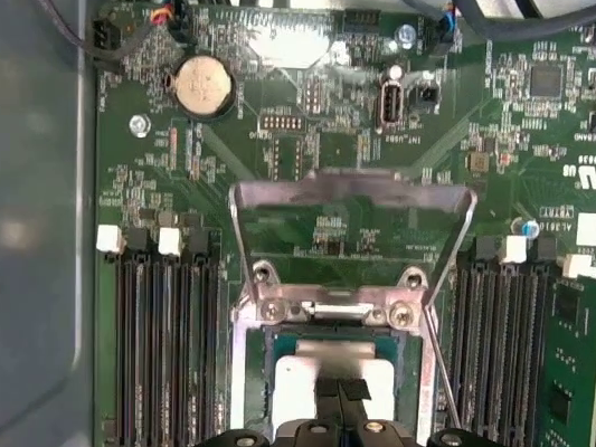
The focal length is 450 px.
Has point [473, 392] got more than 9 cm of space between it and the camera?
yes

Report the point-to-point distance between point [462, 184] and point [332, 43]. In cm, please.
It comes to 7.0 cm.

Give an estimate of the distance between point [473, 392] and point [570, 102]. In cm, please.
11.4 cm or so.

